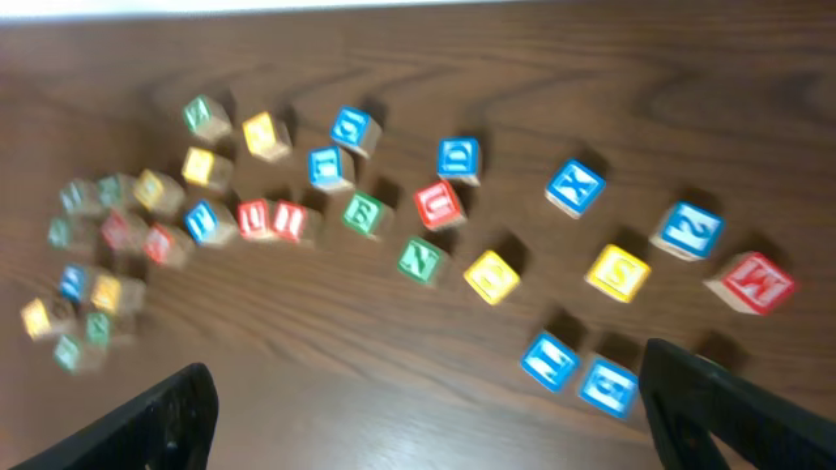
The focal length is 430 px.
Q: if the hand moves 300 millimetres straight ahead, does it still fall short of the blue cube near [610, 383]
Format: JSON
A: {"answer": false}
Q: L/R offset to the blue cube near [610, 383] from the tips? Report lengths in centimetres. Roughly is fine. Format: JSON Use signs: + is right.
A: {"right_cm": 13}
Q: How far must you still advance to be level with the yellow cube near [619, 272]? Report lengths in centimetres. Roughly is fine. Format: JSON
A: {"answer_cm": 18}
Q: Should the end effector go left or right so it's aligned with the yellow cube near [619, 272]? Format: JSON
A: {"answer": "right"}
